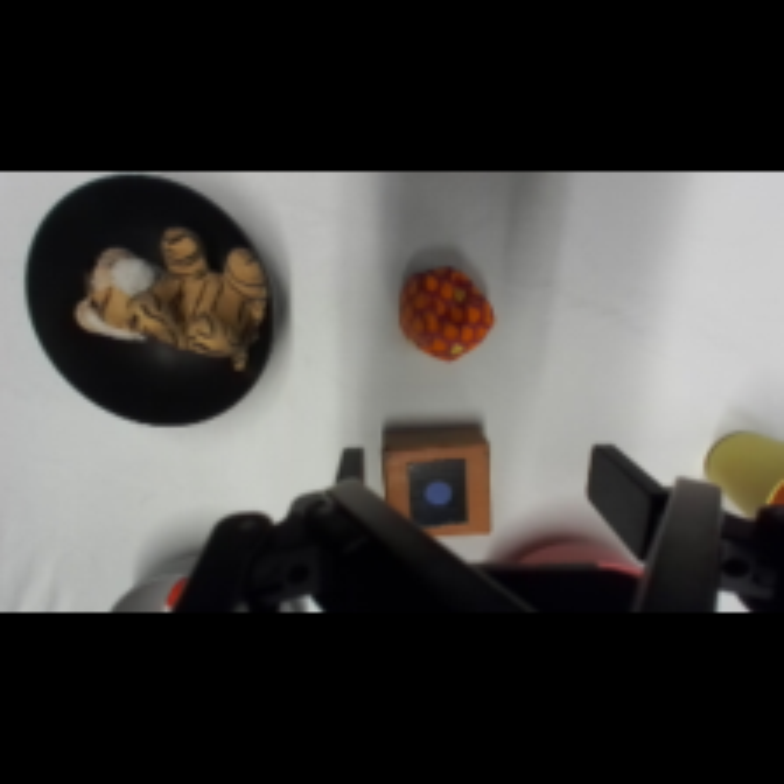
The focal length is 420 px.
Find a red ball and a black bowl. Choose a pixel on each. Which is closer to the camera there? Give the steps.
Red ball: at (446, 313), depth ~ 31.2 cm
Black bowl: at (134, 379), depth ~ 34.7 cm
Depths: 31.2 < 34.7
Closer: red ball
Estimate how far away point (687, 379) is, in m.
0.371
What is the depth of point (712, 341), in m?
0.362
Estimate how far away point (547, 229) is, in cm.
34.2
